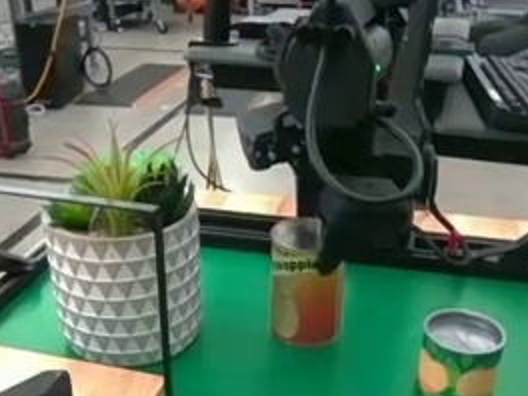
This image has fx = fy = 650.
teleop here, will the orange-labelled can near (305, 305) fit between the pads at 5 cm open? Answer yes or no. no
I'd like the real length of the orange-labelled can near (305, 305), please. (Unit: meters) about 0.116 m
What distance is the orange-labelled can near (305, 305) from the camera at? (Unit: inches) about 23.2 in
